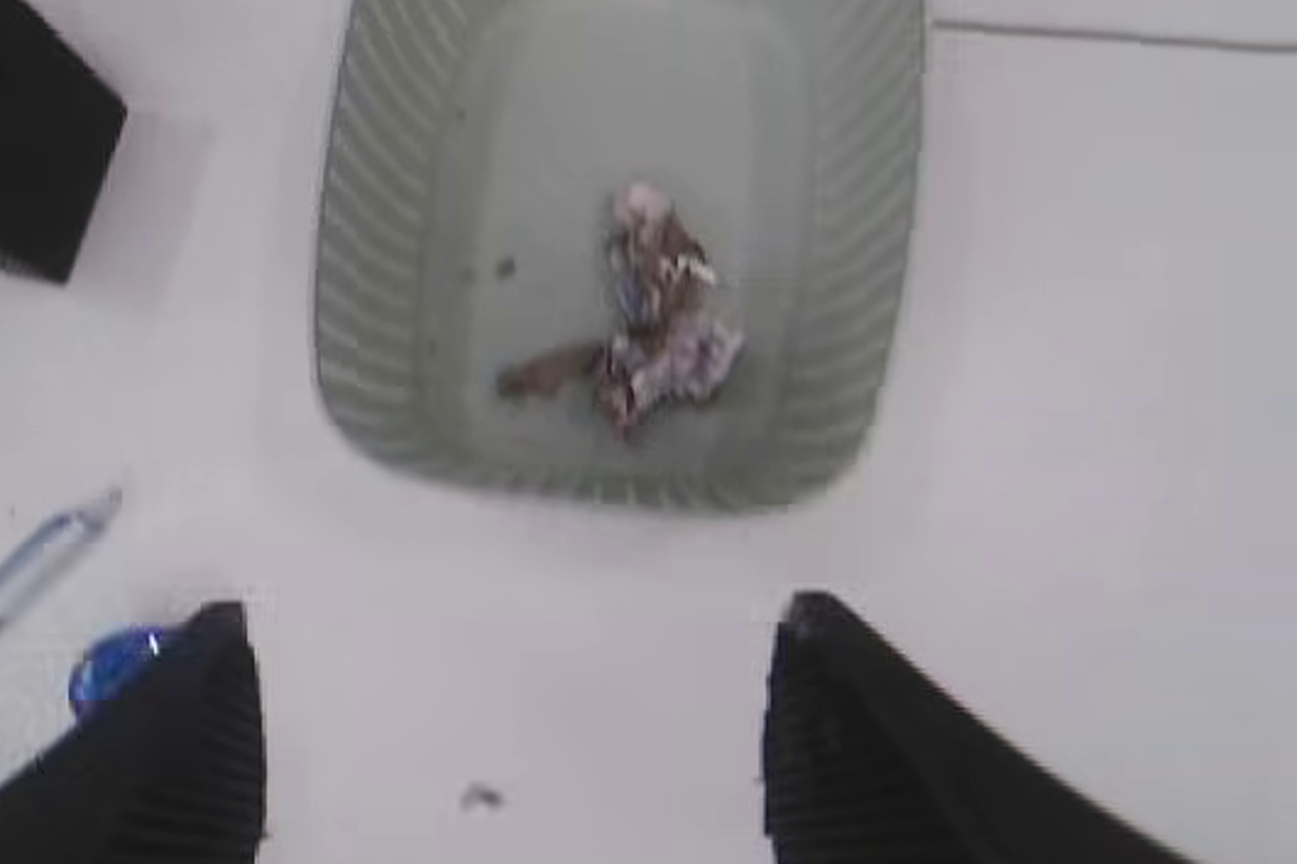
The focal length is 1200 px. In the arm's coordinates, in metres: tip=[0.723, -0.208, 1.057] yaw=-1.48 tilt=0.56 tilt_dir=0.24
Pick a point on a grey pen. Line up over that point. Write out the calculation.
Grey pen: pixel (55, 547)
Going straight down, the gripper lands at: (565, 558)
Offset right in the picture ~ -0.167 m
Offset up in the picture ~ 0.005 m
Picture right, in the arm's axes = (cos(yaw), sin(yaw)) = (cos(-1.48), sin(-1.48)) = (0.091, -0.996)
Picture up, in the arm's axes = (-sin(yaw), cos(yaw)) = (0.996, 0.091)
Move = offset right * picture right + offset up * picture up = -0.167 * (0.091, -0.996) + 0.005 * (0.996, 0.091) = (-0.010, 0.167) m
Goal = tip + move = (0.723, -0.208) + (-0.010, 0.167) = (0.713, -0.041) m
Distance to move = sqrt((-0.010)**2 + 0.167**2) = 0.167 m
Lined up already (within 0.02 m)? 0.167 >= 0.02, so no
